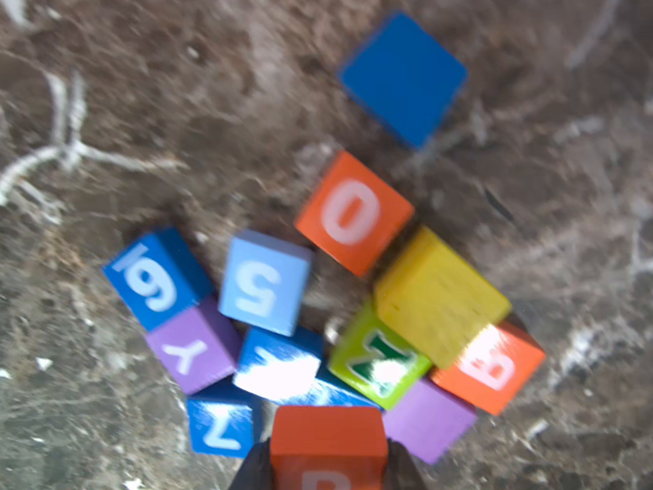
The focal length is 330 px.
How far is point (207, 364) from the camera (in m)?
0.139
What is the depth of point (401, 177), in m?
0.121
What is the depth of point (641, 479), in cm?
14.7
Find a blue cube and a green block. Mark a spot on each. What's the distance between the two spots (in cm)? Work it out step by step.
Blue cube: at (405, 79), depth ≈ 10.2 cm
Green block: at (375, 361), depth ≈ 12.2 cm
Difference across the image ≈ 8.7 cm
Depth difference = 12.2 - 10.2 = 2.0 cm
Straight-line distance = sqrt(difference across the image^2 + depth difference^2) = sqrt(8.7^2 + 2.0^2) = 8.9 cm
